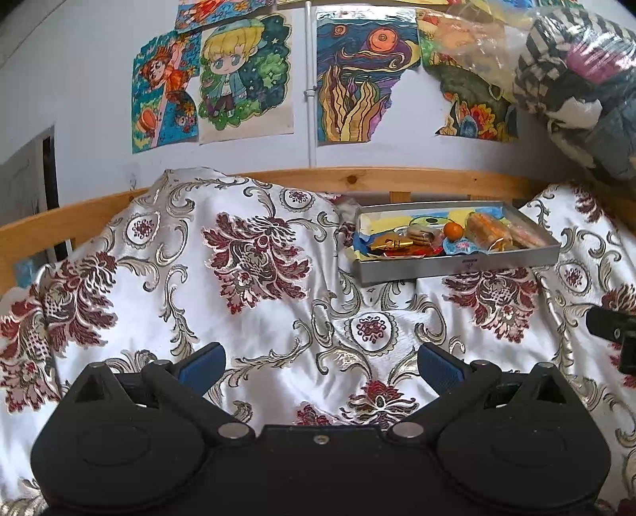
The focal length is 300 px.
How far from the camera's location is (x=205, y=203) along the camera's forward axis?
0.43 metres

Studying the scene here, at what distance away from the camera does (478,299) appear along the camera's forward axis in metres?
0.38

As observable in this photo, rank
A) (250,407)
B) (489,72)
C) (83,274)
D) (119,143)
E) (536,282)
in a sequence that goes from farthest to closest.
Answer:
1. (119,143)
2. (489,72)
3. (536,282)
4. (83,274)
5. (250,407)

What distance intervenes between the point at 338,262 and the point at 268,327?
196 mm

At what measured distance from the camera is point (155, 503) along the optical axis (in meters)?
0.04

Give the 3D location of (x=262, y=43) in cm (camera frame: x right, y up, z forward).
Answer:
(-15.4, 60.1, 59.1)

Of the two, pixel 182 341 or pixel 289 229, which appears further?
pixel 289 229

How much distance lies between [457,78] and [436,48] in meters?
0.10

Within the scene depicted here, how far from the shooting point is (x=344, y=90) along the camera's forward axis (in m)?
0.62

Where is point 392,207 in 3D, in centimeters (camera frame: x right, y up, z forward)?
(15.8, 14.7, 64.1)

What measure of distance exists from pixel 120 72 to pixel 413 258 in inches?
40.87

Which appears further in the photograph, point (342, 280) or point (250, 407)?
point (342, 280)

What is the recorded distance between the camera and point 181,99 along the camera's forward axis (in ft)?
2.16

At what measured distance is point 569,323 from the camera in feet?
0.99

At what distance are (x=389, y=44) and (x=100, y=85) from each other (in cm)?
93.5

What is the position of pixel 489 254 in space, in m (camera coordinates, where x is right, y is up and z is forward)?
(0.250, 0.029, 0.394)

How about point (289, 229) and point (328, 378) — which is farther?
point (289, 229)

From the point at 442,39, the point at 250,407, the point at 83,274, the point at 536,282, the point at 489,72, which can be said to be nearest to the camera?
the point at 250,407

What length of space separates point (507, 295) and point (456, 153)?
443 millimetres

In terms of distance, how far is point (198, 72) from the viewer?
2.067 ft

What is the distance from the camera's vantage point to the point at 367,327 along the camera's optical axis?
14.08 inches

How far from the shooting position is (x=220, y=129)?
0.68m

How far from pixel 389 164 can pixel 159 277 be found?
568 mm
